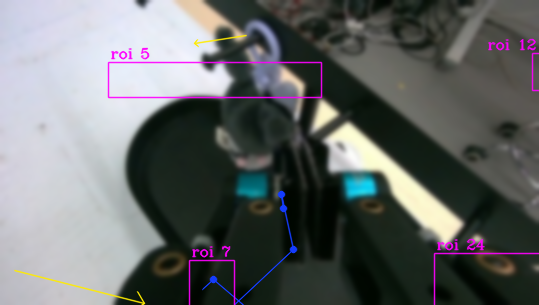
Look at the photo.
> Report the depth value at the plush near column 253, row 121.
190 mm
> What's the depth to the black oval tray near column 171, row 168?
309 mm
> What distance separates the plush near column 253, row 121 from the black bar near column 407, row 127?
102 mm
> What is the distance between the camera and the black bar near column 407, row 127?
117 mm
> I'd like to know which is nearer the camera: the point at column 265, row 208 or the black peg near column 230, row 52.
the point at column 265, row 208
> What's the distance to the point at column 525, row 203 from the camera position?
997 mm
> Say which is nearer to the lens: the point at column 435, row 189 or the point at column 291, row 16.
the point at column 435, row 189
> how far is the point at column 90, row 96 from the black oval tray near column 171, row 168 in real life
152 mm
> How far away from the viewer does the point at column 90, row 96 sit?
349 mm
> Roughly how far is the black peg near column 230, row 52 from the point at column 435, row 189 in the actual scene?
117 mm
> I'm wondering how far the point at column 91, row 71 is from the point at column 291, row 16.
1251 mm
